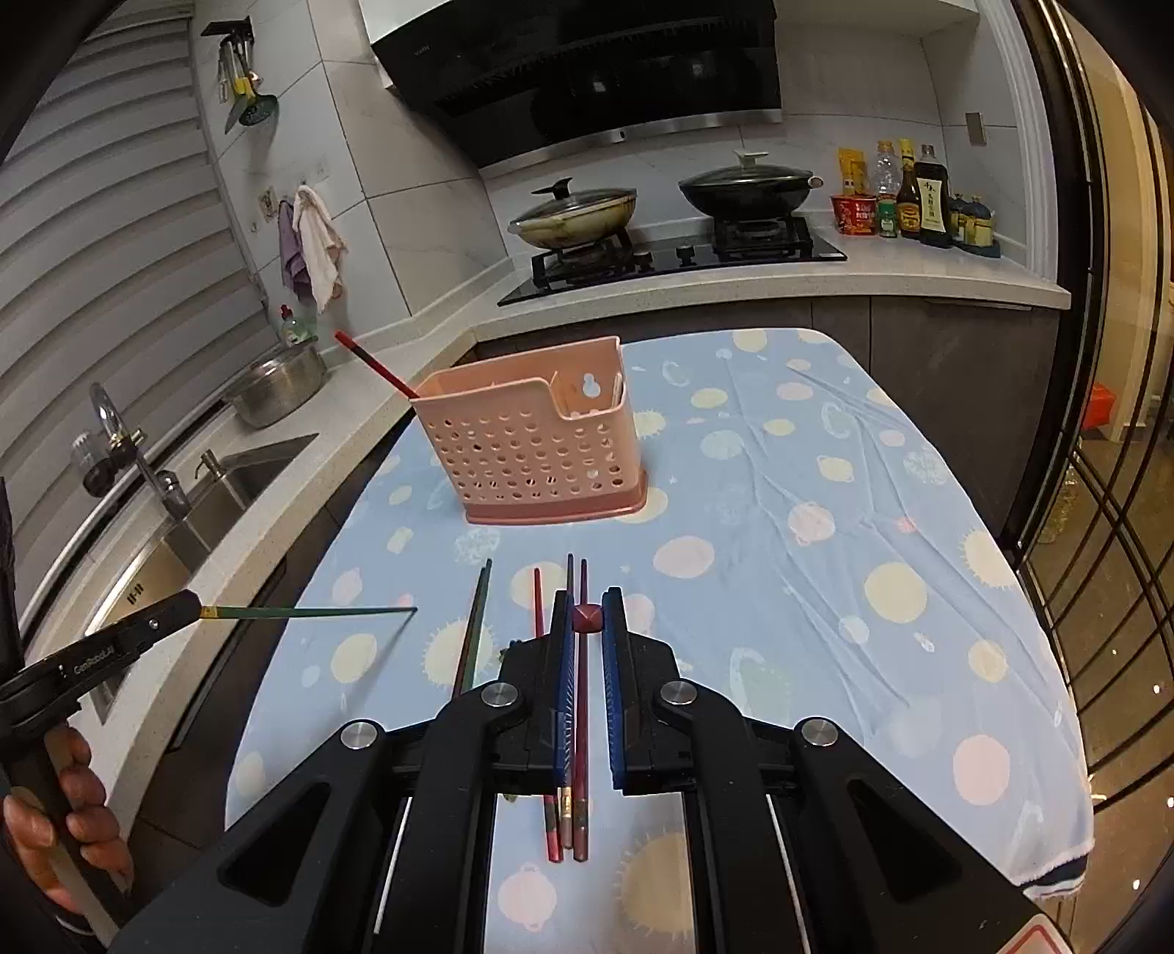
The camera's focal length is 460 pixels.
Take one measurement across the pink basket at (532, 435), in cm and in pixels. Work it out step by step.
Physical span ≈ 15.9 cm
Opposite edges: (512, 355), (545, 522)
Apparent span = √((545 − 512)² + (522 − 355)²) = 170 px
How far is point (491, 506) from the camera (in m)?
0.437
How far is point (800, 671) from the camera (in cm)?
25.4
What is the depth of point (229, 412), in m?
0.851
